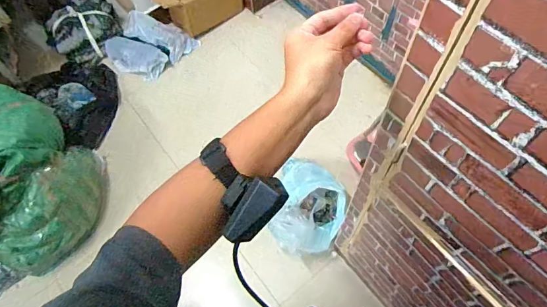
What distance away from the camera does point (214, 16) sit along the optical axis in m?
1.87

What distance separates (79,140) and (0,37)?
1.906 feet

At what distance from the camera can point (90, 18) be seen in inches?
71.97

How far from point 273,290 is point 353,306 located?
29.4 cm

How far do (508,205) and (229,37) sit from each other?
172.7 centimetres

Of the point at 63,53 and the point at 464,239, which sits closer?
the point at 464,239

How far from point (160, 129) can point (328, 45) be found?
5.222 feet

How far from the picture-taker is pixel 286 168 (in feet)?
4.87

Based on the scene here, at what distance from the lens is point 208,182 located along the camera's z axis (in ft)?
1.19

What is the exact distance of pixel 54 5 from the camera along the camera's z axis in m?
1.80

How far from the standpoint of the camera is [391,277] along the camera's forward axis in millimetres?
918

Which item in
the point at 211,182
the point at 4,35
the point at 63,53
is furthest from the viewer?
the point at 63,53

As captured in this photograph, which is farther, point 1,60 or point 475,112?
point 1,60

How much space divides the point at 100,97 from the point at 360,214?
142.4 cm

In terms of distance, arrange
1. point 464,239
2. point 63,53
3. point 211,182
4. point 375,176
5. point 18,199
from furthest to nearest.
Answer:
point 63,53 → point 18,199 → point 375,176 → point 464,239 → point 211,182

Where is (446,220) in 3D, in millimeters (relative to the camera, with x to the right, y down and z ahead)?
(256, 98, 550)

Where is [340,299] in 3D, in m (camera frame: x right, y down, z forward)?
(0.242, 0.523, 1.347)

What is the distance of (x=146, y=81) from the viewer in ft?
5.88

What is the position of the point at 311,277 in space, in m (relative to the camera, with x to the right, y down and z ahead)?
(0.140, 0.460, 1.387)

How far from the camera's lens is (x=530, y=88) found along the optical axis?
0.31 m

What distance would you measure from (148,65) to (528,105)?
171.4 centimetres

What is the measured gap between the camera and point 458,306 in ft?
2.29

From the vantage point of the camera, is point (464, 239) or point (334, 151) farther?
point (334, 151)
